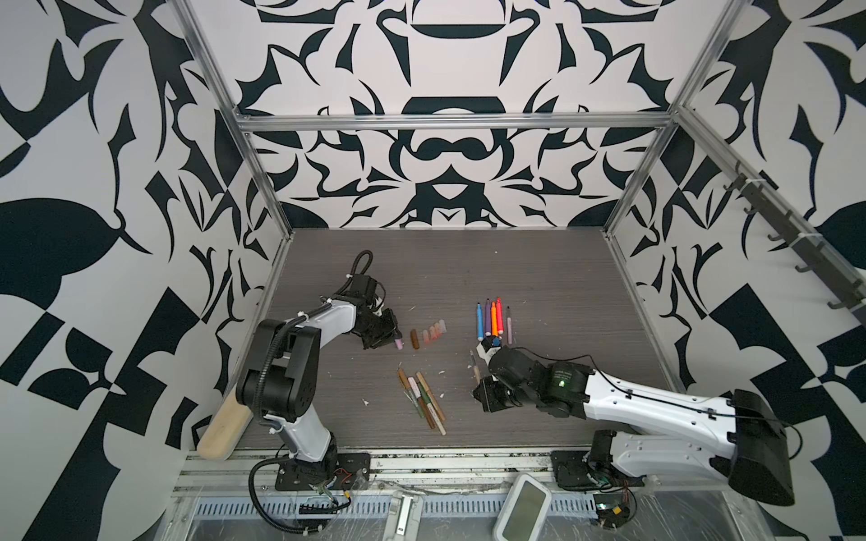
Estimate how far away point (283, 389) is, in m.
0.47
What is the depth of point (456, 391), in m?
0.87
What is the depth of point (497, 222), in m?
1.26
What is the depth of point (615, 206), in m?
1.20
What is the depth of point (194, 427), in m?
0.80
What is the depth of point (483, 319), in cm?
99.5
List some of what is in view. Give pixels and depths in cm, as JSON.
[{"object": "green cap beige pen", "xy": [432, 410], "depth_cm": 83.0}, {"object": "gold cap green pen", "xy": [403, 378], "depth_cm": 88.4}]
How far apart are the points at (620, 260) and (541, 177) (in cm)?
41.7
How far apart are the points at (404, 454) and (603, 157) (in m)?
1.01
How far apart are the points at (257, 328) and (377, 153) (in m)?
0.70
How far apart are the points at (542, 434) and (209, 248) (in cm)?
93.6
